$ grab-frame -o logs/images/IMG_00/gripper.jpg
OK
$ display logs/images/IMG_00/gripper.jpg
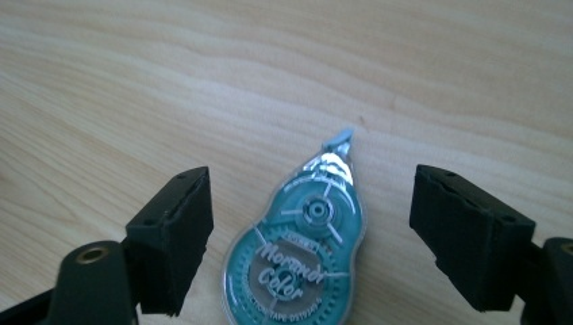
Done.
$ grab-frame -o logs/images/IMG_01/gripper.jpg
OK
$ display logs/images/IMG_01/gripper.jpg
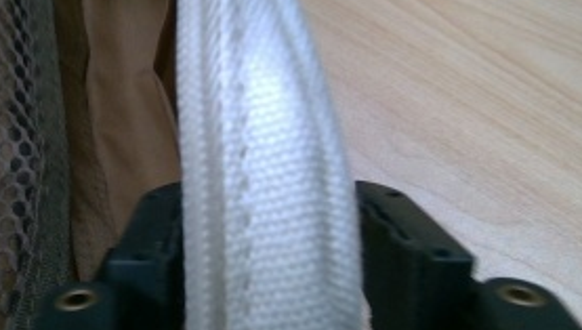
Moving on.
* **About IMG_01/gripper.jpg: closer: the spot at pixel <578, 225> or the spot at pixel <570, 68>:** The spot at pixel <578, 225>
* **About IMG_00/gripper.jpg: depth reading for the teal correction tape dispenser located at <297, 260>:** 11.1 centimeters
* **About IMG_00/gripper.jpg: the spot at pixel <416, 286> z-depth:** 11.9 centimeters
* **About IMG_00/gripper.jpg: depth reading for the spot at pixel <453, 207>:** 7.6 centimeters
